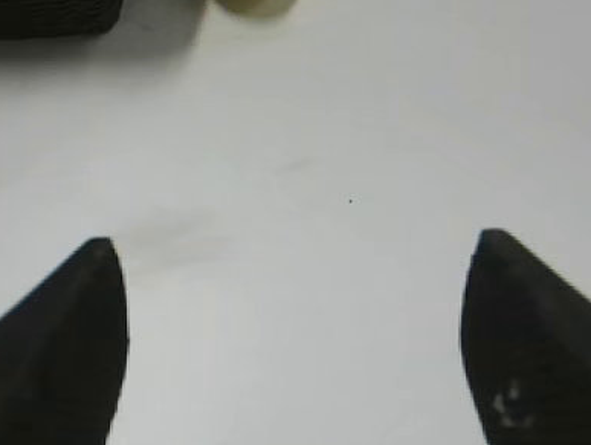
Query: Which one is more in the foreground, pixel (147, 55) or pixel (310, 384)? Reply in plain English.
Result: Pixel (310, 384) is closer to the camera.
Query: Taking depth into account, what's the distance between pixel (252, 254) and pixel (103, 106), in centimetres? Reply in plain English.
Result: They're about 14.0 cm apart.
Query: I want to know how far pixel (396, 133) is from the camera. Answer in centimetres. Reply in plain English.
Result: Depth: 40.8 cm.
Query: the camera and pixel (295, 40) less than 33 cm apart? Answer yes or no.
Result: no
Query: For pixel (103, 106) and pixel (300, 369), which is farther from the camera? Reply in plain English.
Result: Farther: pixel (103, 106)
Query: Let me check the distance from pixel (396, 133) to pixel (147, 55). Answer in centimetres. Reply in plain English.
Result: About 16.6 cm apart.
